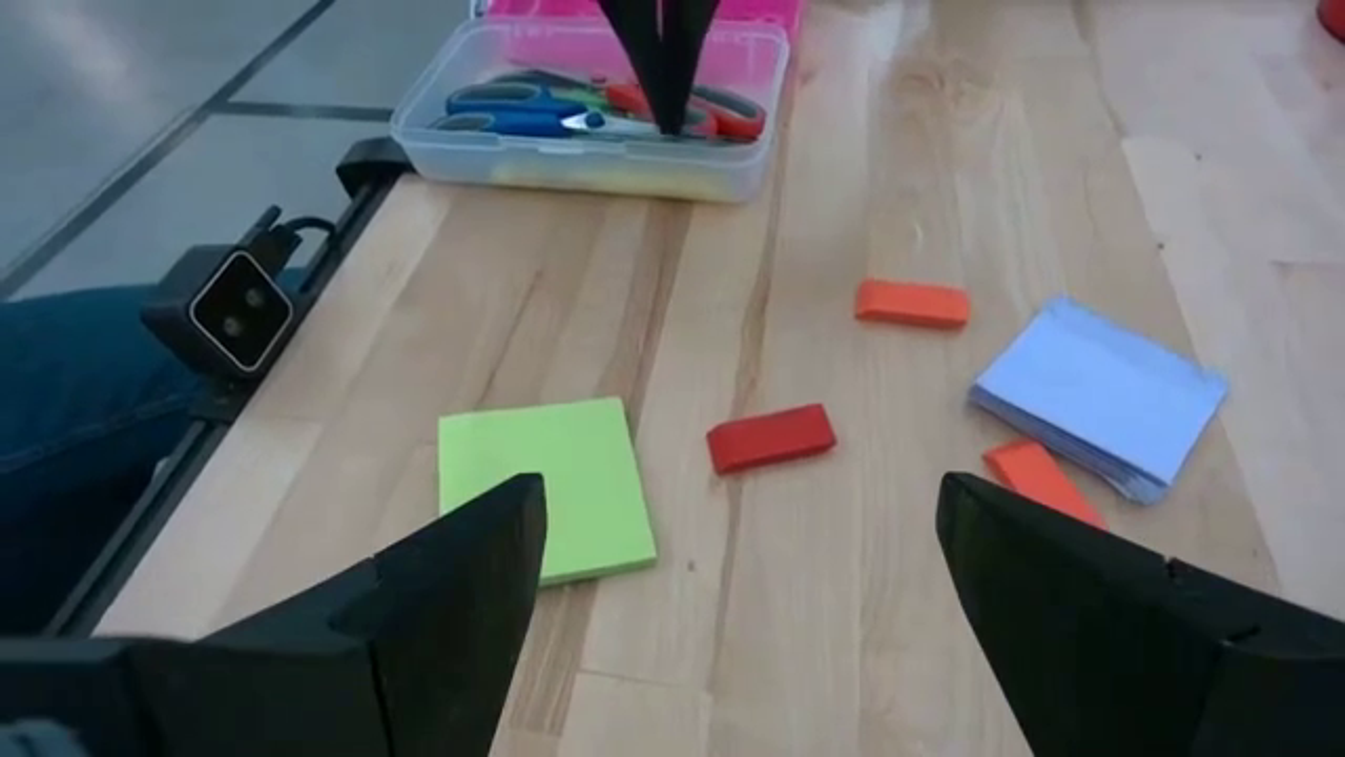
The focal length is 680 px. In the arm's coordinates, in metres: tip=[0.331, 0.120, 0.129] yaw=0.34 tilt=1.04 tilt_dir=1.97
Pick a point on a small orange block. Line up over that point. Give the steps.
Small orange block: at (932, 305)
Where the gripper would land: (749, 715)
Gap right in the picture ≈ 0.096 m
Gap up in the picture ≈ 0.169 m
Picture right, in the arm's axes = (cos(yaw), sin(yaw)) = (cos(0.34), sin(0.34)) = (0.943, 0.333)
Picture up, in the arm's axes = (-sin(yaw), cos(yaw)) = (-0.333, 0.943)
Move = gap right * picture right + gap up * picture up = 0.096 * (0.943, 0.333) + 0.169 * (-0.333, 0.943) = (0.034, 0.191) m
Target = tip + move = (0.331, 0.120) + (0.034, 0.191) = (0.365, 0.311) m
Length of the move = sqrt(0.034^2 + 0.191^2) = 0.194 m
Lined up to begin with (within 0.02 m)? 0.194 >= 0.02, so no
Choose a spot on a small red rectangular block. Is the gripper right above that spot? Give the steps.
Small red rectangular block: at (763, 440)
Where the gripper would land: (749, 715)
Gap right in the picture ≈ 0.013 m
Gap up in the picture ≈ 0.100 m
Picture right, in the arm's axes = (cos(yaw), sin(yaw)) = (cos(0.34), sin(0.34)) = (0.943, 0.333)
Picture up, in the arm's axes = (-sin(yaw), cos(yaw)) = (-0.333, 0.943)
Move = gap right * picture right + gap up * picture up = 0.013 * (0.943, 0.333) + 0.100 * (-0.333, 0.943) = (-0.021, 0.099) m
Target = tip + move = (0.331, 0.120) + (-0.021, 0.099) = (0.310, 0.219) m
Length of the move = sqrt((-0.021)^2 + 0.099^2) = 0.101 m
Lined up (within 0.02 m)? 0.101 >= 0.02, so no
